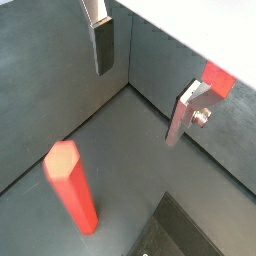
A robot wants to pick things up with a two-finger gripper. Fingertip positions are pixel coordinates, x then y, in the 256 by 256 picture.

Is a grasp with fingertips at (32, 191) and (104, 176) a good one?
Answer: Yes

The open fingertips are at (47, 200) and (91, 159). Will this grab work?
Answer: Yes

